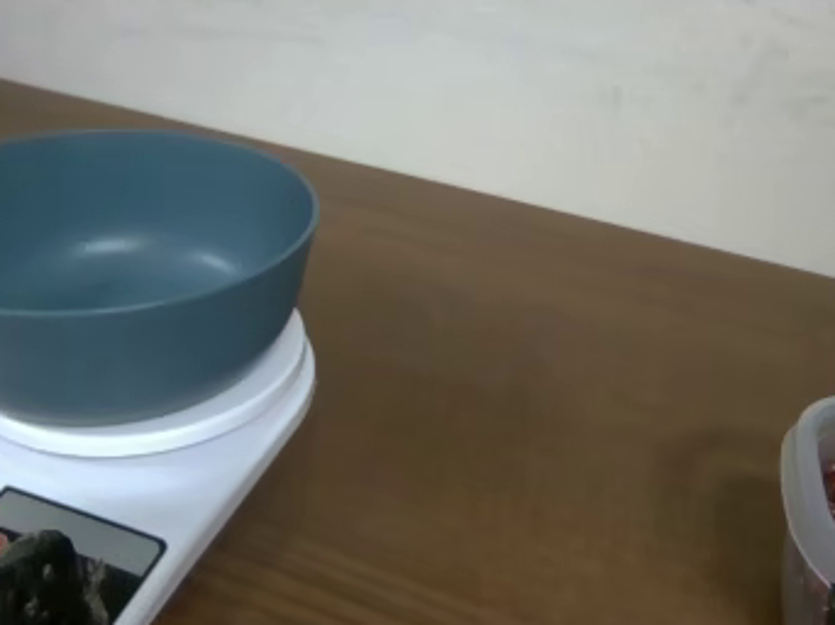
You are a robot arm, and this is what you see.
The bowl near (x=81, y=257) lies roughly 34.5cm from the fingertips.
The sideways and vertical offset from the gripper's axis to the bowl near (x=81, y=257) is 18.9cm to the left and 7.3cm down.
